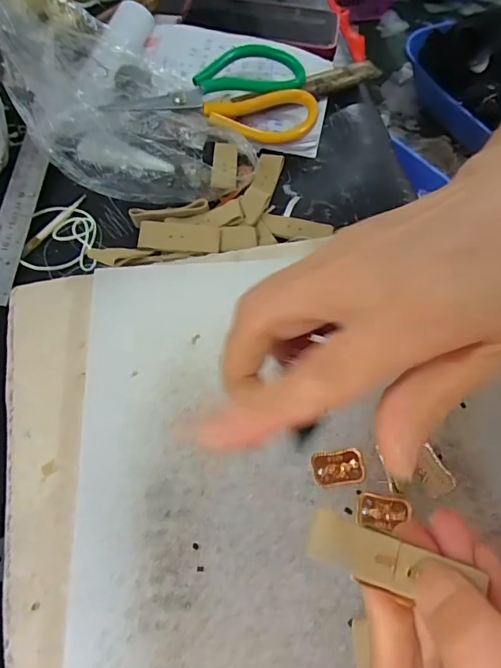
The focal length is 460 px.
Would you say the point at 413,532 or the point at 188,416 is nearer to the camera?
the point at 413,532

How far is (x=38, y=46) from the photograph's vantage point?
0.34m

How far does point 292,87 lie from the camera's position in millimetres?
427

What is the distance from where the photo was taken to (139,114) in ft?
1.25

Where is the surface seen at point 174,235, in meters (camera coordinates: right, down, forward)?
(-0.056, -0.073, 0.340)

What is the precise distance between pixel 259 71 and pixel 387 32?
6.267 ft

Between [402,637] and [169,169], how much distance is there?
36.1 cm

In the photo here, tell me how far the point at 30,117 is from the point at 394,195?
0.30m

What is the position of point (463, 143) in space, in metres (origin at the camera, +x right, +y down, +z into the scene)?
(0.743, -0.664, 1.613)

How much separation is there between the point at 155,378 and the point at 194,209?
0.501 feet

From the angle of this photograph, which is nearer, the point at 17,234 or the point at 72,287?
the point at 72,287

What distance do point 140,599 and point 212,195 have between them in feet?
0.94

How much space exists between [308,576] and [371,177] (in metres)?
0.32

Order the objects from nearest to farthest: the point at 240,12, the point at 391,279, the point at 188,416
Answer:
the point at 391,279, the point at 188,416, the point at 240,12

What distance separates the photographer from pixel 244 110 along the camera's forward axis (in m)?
0.41

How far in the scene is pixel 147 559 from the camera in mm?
226

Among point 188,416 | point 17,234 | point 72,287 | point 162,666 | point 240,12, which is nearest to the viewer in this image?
point 162,666

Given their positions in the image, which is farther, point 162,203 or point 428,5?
point 428,5

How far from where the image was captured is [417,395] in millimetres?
146

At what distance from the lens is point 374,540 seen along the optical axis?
0.15 meters

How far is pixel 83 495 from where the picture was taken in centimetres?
23.7

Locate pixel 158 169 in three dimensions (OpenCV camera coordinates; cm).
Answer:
(-7.8, -14.0, 39.2)

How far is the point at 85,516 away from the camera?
232 millimetres
